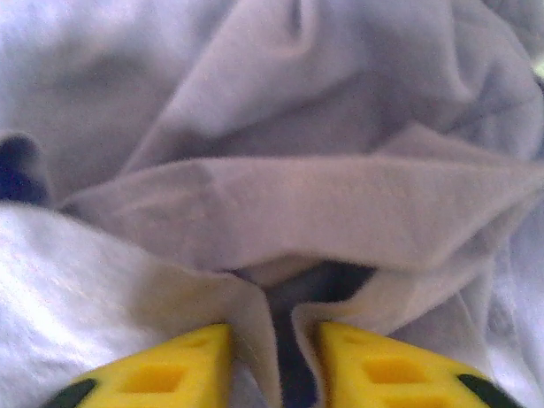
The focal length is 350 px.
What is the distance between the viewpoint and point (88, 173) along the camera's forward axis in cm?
10.2

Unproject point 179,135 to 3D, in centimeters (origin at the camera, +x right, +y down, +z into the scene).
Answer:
(-2.6, -1.9, 9.7)

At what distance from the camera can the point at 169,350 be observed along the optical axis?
0.075m

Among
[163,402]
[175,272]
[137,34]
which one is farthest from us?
[137,34]

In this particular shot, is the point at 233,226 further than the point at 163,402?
Yes

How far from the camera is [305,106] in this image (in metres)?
0.101

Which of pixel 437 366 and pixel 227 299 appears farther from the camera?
pixel 227 299

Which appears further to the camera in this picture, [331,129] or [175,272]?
[331,129]

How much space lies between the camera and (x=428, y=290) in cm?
8.8

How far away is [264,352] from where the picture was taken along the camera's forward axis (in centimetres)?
8.6

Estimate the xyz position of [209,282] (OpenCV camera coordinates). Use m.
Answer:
(-0.015, 0.019, 0.084)

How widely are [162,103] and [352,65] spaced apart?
0.058 metres

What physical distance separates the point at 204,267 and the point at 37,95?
2.93 inches

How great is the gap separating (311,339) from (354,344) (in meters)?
0.017

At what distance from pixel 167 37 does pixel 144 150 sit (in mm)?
35

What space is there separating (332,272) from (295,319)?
0.018 m

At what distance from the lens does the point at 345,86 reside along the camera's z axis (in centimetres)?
10.3

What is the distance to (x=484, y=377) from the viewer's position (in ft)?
0.205

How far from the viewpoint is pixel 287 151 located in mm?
101

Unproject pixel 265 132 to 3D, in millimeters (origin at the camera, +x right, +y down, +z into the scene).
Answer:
(-2, -21, 100)

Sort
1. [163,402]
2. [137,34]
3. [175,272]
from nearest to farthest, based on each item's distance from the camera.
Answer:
[163,402]
[175,272]
[137,34]

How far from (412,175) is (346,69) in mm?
41

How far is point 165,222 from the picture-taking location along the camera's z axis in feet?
0.300
